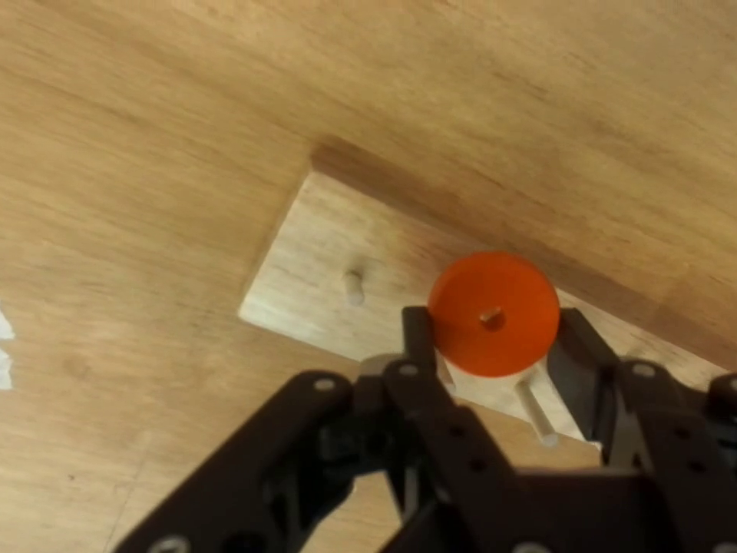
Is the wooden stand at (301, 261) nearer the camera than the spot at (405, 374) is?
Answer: no
